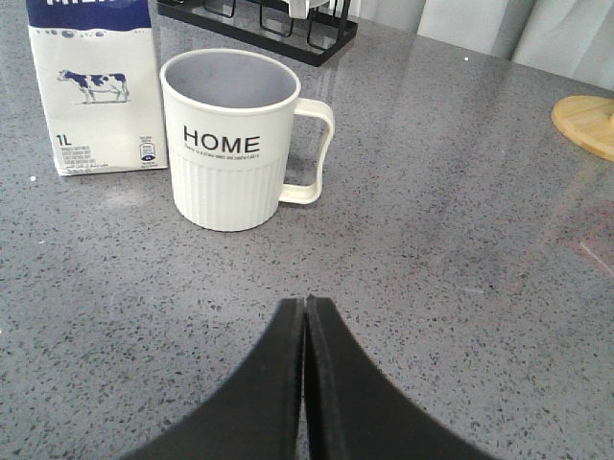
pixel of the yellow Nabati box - No yellow Nabati box in this image.
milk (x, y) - [94, 91]
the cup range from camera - 27.0 cm.
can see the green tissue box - No.
